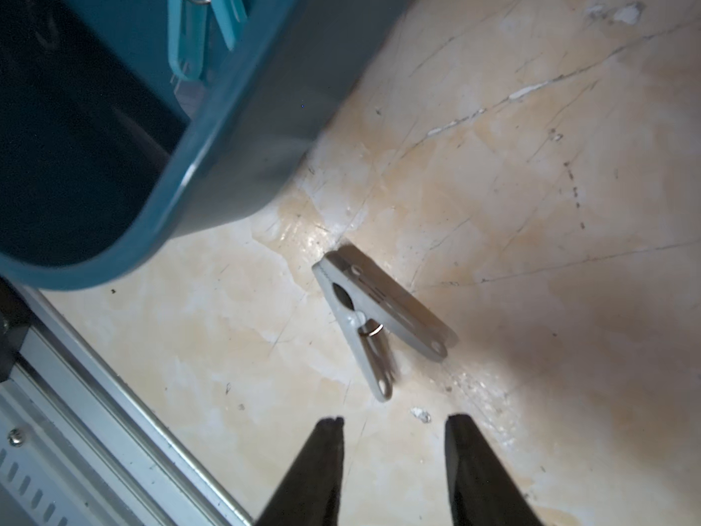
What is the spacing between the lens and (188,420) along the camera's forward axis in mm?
180

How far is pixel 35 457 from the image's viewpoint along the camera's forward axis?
222 mm

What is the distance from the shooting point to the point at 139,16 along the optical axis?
141 mm

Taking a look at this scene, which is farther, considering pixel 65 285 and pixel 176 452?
pixel 176 452

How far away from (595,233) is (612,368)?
4.3 centimetres

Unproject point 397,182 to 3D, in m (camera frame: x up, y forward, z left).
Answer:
(0.027, 0.120, -0.018)

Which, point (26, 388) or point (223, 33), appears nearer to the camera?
point (223, 33)

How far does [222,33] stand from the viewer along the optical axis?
4.79 inches

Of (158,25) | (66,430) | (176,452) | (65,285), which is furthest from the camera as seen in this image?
(66,430)

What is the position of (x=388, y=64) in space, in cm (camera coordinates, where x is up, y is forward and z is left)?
(6.4, 11.3, -1.4)

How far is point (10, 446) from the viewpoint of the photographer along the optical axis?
0.226 metres

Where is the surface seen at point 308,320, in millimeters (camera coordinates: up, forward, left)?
(-22, 144, 17)

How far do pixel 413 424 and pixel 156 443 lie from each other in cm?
14.3

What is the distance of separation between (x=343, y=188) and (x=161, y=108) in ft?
0.272

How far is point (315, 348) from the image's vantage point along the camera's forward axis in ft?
0.477

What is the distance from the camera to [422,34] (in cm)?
10.7

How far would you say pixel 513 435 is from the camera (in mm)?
121

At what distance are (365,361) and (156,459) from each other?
0.461 ft

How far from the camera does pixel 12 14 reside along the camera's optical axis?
0.469 feet

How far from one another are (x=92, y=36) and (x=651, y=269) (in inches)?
8.88

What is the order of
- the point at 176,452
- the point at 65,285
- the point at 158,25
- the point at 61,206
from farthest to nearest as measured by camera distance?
the point at 176,452 → the point at 158,25 → the point at 61,206 → the point at 65,285

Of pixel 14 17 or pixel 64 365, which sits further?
pixel 64 365
